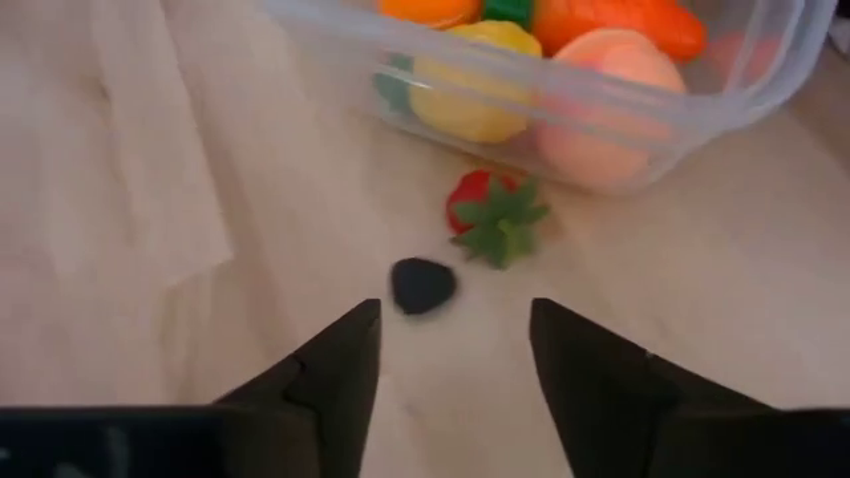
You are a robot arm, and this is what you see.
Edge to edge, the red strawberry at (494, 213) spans 1.4 inches.
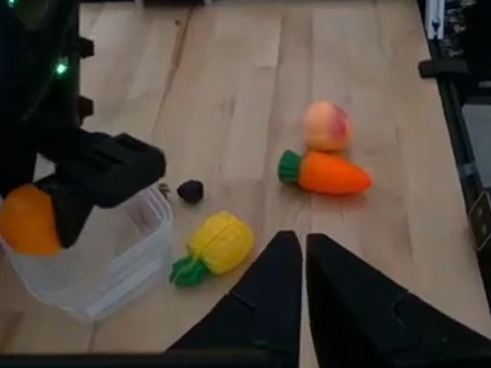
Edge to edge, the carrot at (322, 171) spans 1.5 inches.
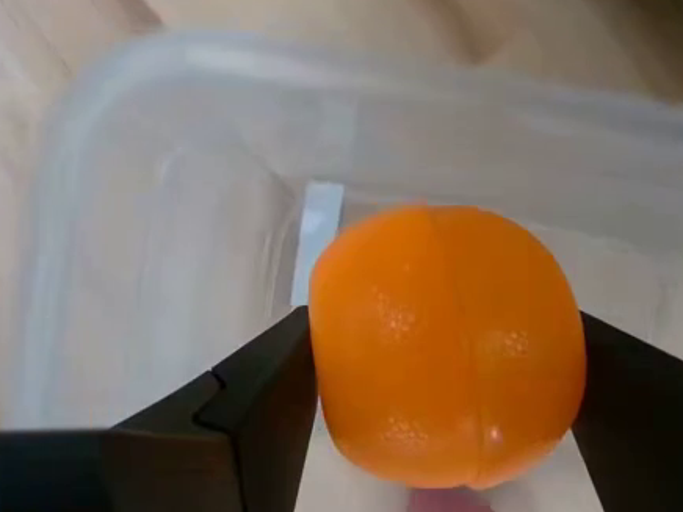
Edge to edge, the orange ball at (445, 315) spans 1.7 inches.
